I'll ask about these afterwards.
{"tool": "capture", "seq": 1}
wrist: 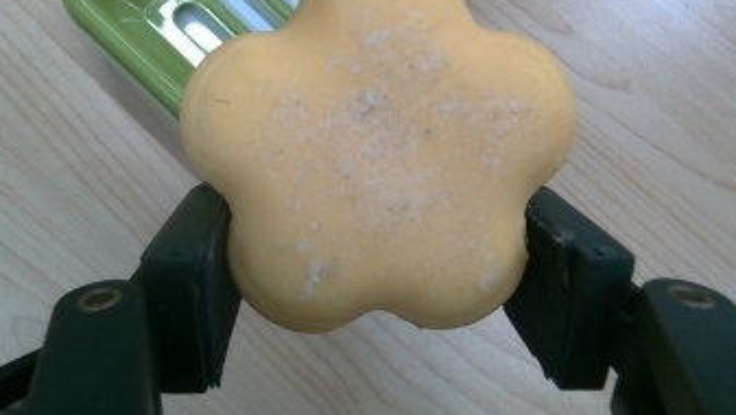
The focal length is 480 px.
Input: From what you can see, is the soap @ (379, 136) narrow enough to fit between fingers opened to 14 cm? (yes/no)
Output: Yes.
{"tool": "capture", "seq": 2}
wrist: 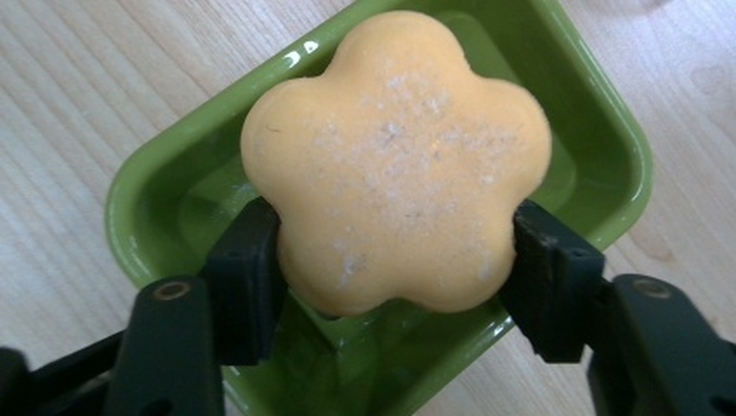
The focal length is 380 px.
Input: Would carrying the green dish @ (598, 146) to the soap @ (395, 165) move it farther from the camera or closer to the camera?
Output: Closer.
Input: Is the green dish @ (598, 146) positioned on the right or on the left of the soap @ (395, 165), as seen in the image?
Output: Right.
